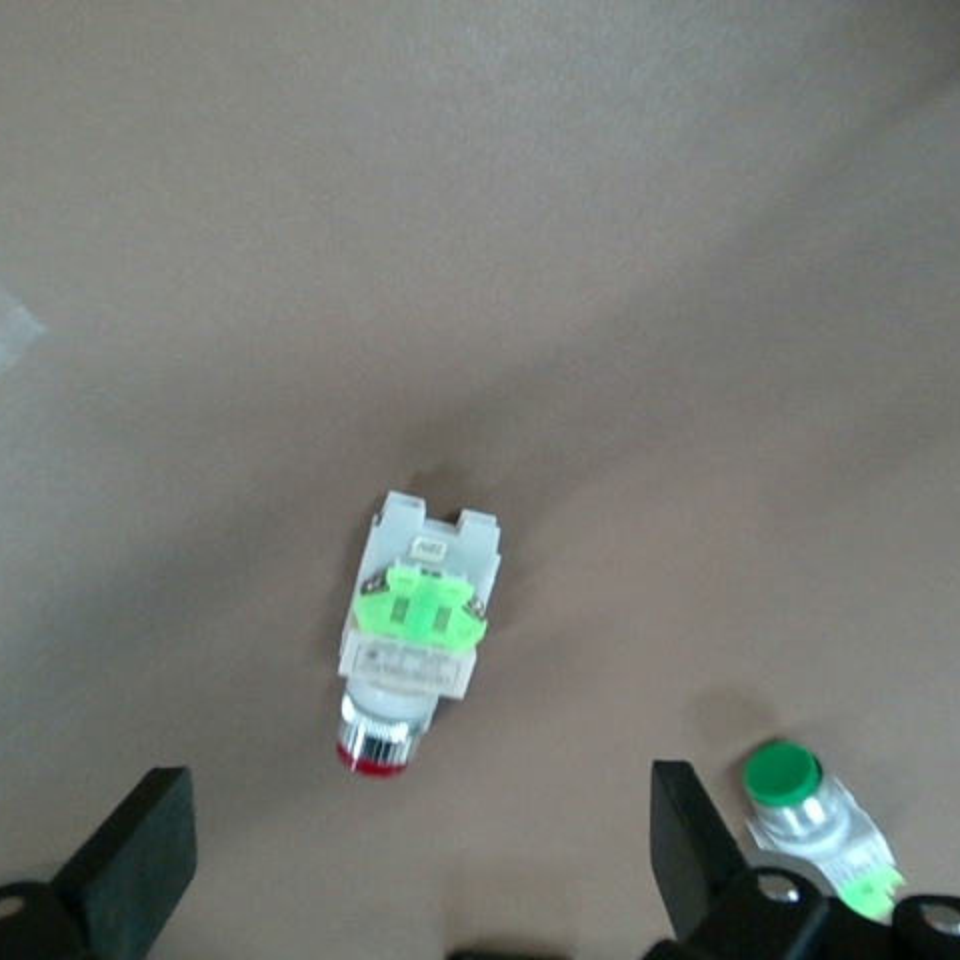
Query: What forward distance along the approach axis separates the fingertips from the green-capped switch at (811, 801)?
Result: roughly 7.9 cm
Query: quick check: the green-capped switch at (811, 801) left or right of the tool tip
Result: right
